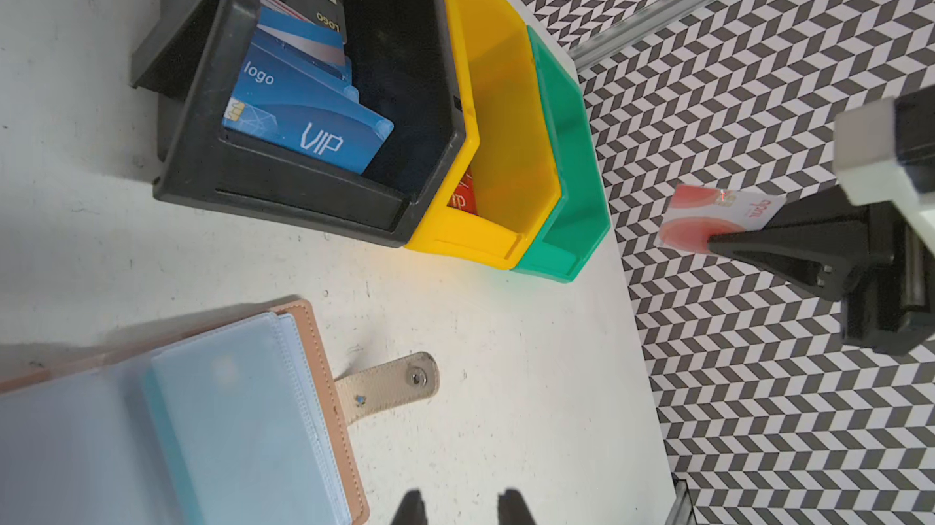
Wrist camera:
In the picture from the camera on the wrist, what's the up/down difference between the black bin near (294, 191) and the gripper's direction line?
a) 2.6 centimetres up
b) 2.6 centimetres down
a
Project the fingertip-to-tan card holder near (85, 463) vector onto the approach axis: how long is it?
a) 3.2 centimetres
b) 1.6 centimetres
a
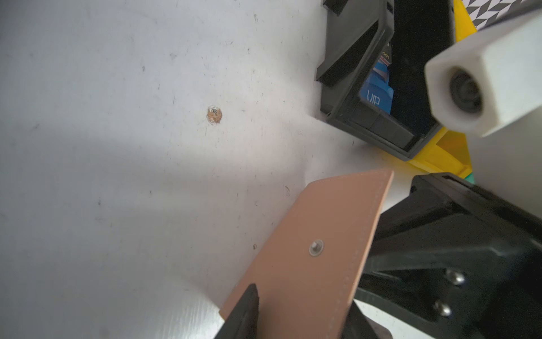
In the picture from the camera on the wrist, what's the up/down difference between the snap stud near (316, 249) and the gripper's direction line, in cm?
1.4 centimetres up
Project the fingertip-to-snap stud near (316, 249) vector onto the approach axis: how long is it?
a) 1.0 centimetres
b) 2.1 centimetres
a
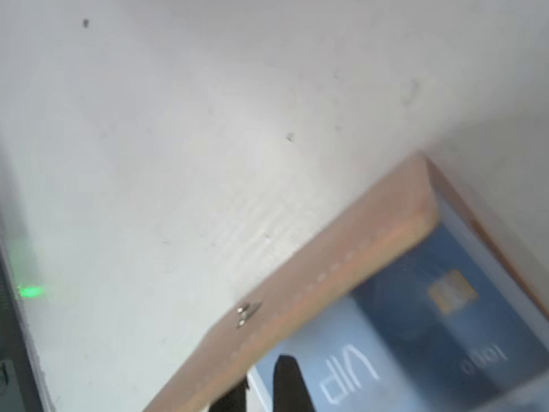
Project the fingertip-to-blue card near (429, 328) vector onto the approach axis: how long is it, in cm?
2.0 centimetres
